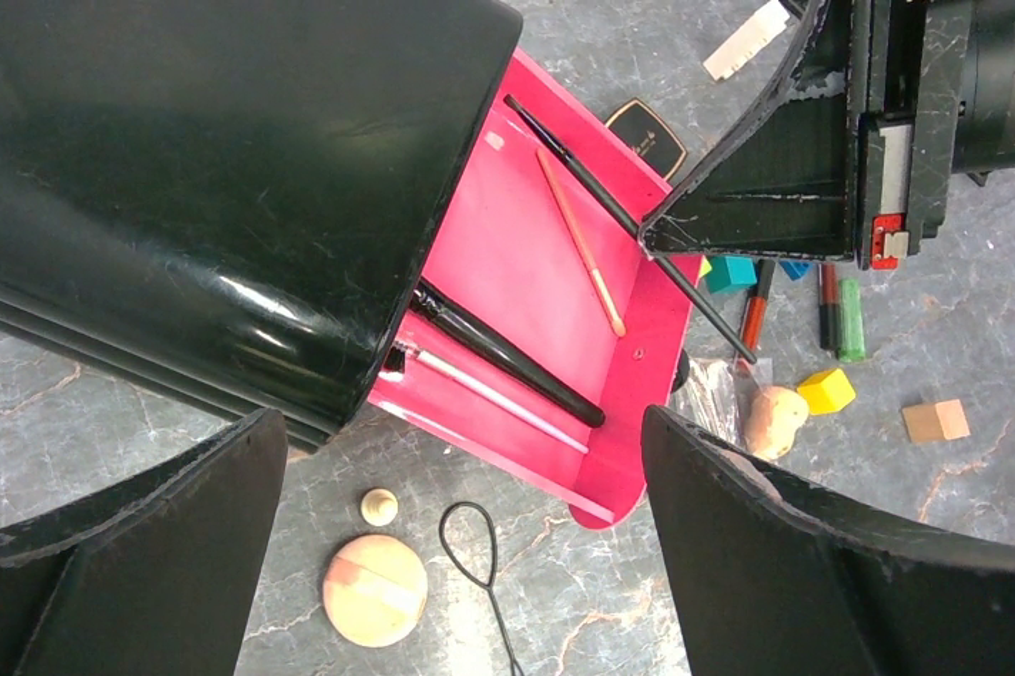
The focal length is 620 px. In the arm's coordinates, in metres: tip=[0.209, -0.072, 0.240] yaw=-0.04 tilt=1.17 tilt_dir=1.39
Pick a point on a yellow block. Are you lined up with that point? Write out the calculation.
Yellow block: at (826, 388)
Where the gripper would land if lowered straight down: (345, 475)
Offset right in the picture ≈ 0.354 m
Offset up in the picture ≈ 0.066 m
Picture right, in the arm's axes = (cos(yaw), sin(yaw)) = (cos(-0.04), sin(-0.04)) = (0.999, -0.040)
Picture up, in the arm's axes = (-sin(yaw), cos(yaw)) = (0.040, 0.999)
Move = offset right * picture right + offset up * picture up = 0.354 * (0.999, -0.040) + 0.066 * (0.040, 0.999) = (0.356, 0.052) m
Target = tip + move = (0.209, -0.072) + (0.356, 0.052) = (0.565, -0.020) m
Length of the move = sqrt(0.356^2 + 0.052^2) = 0.360 m
Lined up (within 0.02 m)? 0.360 >= 0.02, so no
